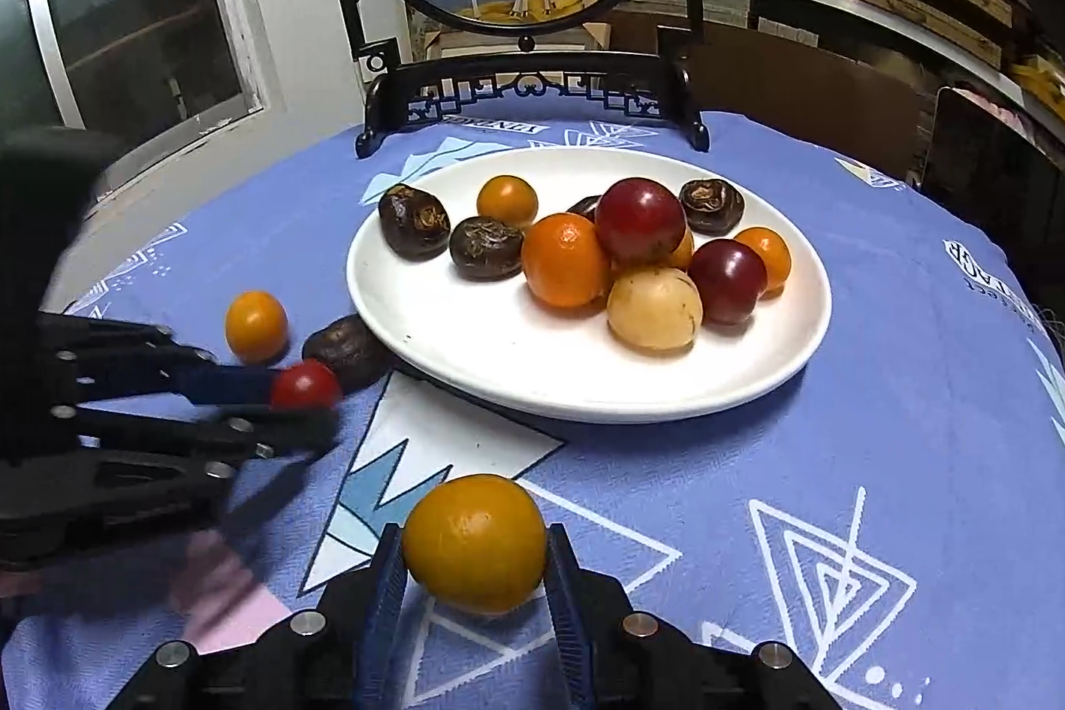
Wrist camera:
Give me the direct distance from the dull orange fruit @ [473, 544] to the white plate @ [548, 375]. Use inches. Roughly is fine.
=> 4 inches.
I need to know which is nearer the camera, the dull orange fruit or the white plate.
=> The dull orange fruit.
